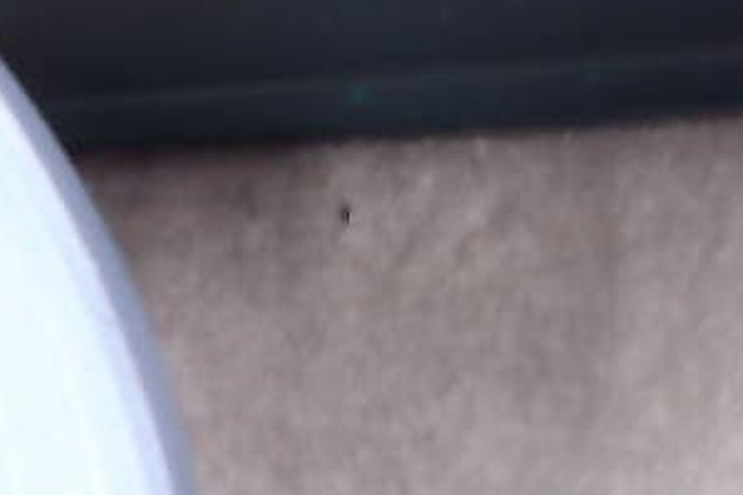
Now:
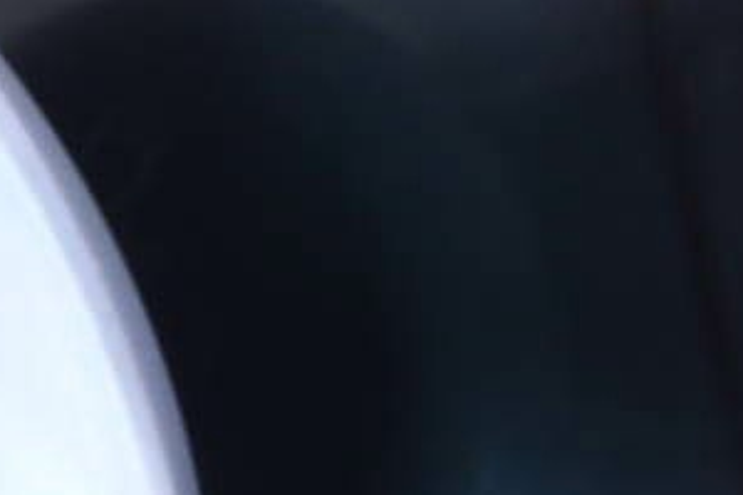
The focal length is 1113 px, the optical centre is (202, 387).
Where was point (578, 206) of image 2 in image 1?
out of view
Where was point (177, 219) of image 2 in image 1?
out of view
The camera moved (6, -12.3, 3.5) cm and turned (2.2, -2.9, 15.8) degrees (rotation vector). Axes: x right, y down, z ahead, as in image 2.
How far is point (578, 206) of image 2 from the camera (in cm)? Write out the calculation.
In image 1: out of view, so can't triangulate
Estimated depth ≈ 15.0 cm
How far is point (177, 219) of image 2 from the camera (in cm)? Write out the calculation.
In image 1: out of view, so can't triangulate
Estimated depth ≈ 18.5 cm
